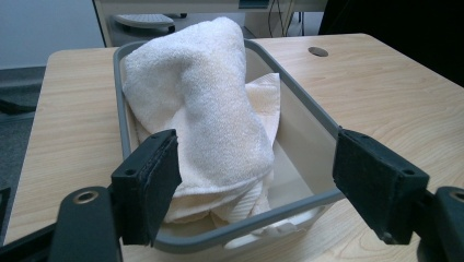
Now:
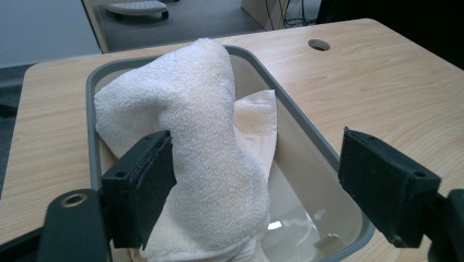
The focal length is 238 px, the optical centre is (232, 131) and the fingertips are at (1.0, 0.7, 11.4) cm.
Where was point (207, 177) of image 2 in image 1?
[223, 121]
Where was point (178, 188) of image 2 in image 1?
[197, 133]
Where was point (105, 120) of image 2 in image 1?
[133, 78]
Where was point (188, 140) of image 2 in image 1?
[208, 90]
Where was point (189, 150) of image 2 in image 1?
[209, 98]
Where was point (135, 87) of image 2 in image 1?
[164, 48]
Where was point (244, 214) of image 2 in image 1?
[253, 155]
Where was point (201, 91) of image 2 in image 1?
[221, 53]
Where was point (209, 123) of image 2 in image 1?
[227, 78]
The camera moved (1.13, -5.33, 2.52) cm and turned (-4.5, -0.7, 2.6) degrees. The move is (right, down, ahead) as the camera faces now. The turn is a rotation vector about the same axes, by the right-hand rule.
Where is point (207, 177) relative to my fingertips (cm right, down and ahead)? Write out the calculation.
In image 1: (223, 121)
Lens distortion: small
With the camera's turn undone = (223, 121) rotated by (4.5, 0.7, -2.6) degrees = (225, 103)
Disparity in y = 103 - 177 = -74 px
Pixels from centre = 103 - 131 = -28 px
Depth = (focal length * move down - pixels from centre * move ahead) / disparity = (238 * (-5.33) - (-28) * 2.52) / (-74) = (-1268.54 - (-70.56)) / (-74) = -1197.98 / (-74) = 16.2 cm
Right of the camera = (x - centre x) * depth / focal length = (207 - 232) * 16.2 / 238 = -1.7 cm
Down from the camera = (y - centre y) * depth / focal length = (177 - 131) * 16.2 / 238 = 3.1 cm
Offset = (right, down, depth) - fingertips = (-1.7, 3.1, 16.2) - (1.0, 0.7, 11.4) = (-2.7, 2.4, 4.8) cm
Is that point where the fingertips would close? no
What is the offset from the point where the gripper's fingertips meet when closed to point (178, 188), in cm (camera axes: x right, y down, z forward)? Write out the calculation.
In image 1: (197, 133)
Lens distortion: small
With the camera's turn undone = (197, 133) rotated by (4.5, 0.7, -2.6) degrees = (200, 116)
Disparity in y = 116 - 188 = -72 px
Pixels from centre = 116 - 131 = -15 px
Depth = (focal length * move down - pixels from centre * move ahead) / disparity = (238 * (-5.33) - (-15) * 2.52) / (-72) = (-1268.54 - (-37.8)) / (-72) = -1230.74 / (-72) = 17.1 cm
Right of the camera = (x - centre x) * depth / focal length = (178 - 232) * 17.1 / 238 = -3.9 cm
Down from the camera = (y - centre y) * depth / focal length = (188 - 131) * 17.1 / 238 = 4.1 cm
Offset = (right, down, depth) - fingertips = (-3.9, 4.1, 17.1) - (1.0, 0.7, 11.4) = (-4.9, 3.4, 5.7) cm
Is that point where the fingertips would close? no
